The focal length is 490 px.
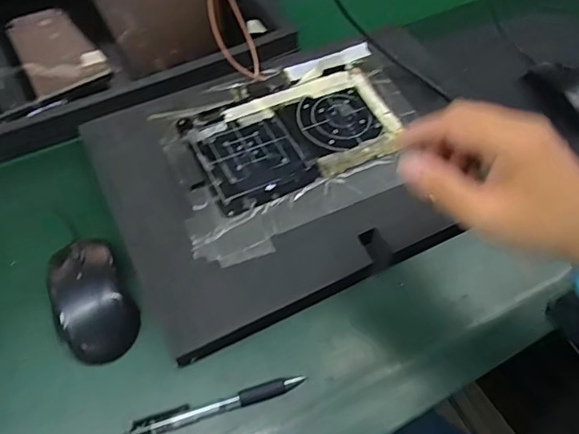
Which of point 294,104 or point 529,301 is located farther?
point 294,104

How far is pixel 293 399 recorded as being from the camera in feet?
1.27

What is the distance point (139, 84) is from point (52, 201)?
151mm

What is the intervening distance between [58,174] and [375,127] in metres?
0.32

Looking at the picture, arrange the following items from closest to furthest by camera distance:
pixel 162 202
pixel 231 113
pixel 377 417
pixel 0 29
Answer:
pixel 377 417, pixel 162 202, pixel 231 113, pixel 0 29

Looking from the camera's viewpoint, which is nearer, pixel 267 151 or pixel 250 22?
pixel 267 151

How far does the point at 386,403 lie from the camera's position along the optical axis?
39.0 centimetres

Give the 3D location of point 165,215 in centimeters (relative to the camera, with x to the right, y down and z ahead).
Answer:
(-11.1, -0.1, 43.2)

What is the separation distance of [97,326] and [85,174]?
0.515ft

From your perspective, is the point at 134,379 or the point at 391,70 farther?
the point at 391,70

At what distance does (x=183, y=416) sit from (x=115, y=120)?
29.0 centimetres

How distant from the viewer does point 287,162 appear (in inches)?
18.69

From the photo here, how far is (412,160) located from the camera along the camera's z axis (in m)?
0.33

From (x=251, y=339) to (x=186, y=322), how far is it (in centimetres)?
6.2

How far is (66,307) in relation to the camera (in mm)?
380

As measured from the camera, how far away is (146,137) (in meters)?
0.47

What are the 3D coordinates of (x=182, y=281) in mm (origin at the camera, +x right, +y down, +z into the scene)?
(-89, 53, 403)

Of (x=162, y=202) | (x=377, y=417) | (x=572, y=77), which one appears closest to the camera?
(x=377, y=417)

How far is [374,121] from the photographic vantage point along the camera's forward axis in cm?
50.8

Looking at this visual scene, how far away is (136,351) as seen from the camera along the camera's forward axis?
1.326 feet

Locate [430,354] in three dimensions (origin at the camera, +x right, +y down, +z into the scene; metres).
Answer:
(0.116, 0.113, 0.410)

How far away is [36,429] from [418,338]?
0.31m

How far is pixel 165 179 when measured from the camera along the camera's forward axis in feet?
1.48
